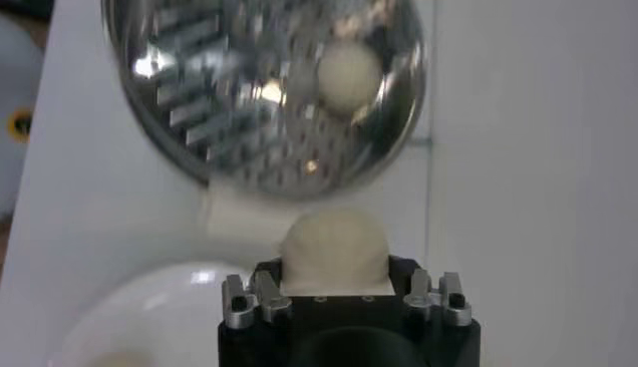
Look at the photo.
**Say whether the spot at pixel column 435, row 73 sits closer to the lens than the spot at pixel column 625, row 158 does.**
Yep.

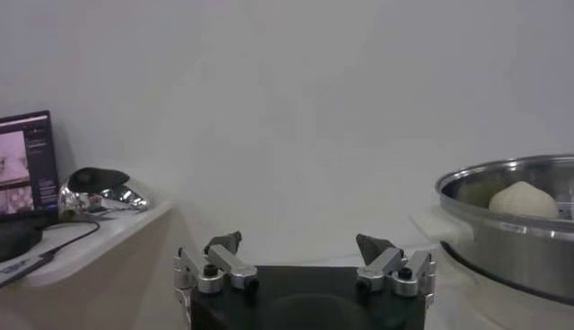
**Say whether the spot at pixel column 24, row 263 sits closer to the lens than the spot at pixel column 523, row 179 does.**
Yep.

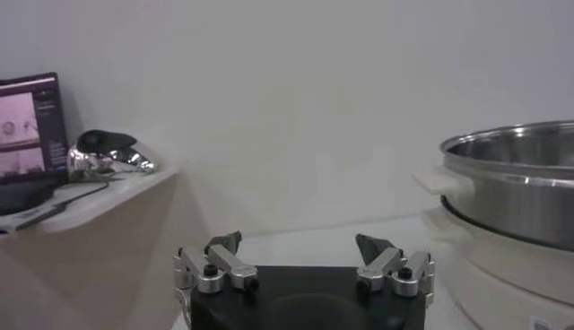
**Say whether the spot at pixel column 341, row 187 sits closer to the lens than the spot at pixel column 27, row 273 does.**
Yep.

